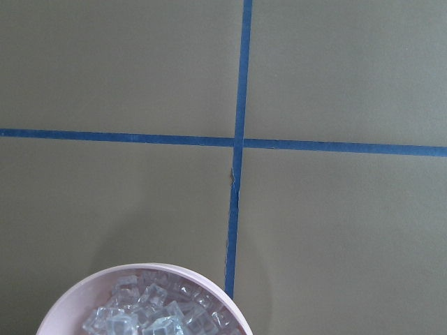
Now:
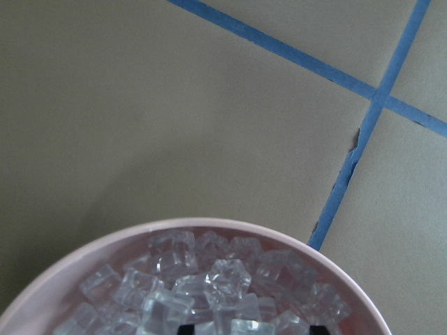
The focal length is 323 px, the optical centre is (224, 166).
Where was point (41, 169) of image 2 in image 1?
[54, 265]
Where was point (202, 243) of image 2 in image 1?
[140, 279]
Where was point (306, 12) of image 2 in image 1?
[171, 111]
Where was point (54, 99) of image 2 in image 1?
[48, 221]
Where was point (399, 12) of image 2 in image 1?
[229, 83]
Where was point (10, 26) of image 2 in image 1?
[14, 190]
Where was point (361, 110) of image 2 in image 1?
[228, 155]
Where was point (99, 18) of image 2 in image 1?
[57, 166]
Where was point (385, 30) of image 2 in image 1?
[224, 99]
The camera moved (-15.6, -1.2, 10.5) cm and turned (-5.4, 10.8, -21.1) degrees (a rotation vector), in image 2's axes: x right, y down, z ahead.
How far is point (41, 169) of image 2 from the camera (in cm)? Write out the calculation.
In image 1: (54, 265)
Lens distortion: small
Corrected for the turn = (54, 265) rotated by (5.4, -10.8, 21.1) degrees = (-52, 157)
Parallax in x = -52 − 41 = -93 px
Pixels from centre = -52 − 224 = -276 px
Depth = (focal length × move right − pixels from centre × move ahead) ÷ parallax = (323 × (-15.6) − (-276) × 10.5) ÷ (-93) = (-5038.8 − (-2898)) ÷ (-93) = -2140.8 ÷ (-93) = 23.0 cm
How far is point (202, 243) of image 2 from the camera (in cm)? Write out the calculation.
In image 1: (140, 279)
Lens distortion: small
Corrected for the turn = (140, 279) rotated by (5.4, -10.8, 21.1) degrees = (42, 203)
Parallax in x = 42 − 202 = -160 px
Pixels from centre = 42 − 224 = -182 px
Depth = (focal length × move right − pixels from centre × move ahead) ÷ parallax = (323 × (-15.6) − (-182) × 10.5) ÷ (-160) = (-5038.8 − (-1911)) ÷ (-160) = -3127.8 ÷ (-160) = 19.5 cm
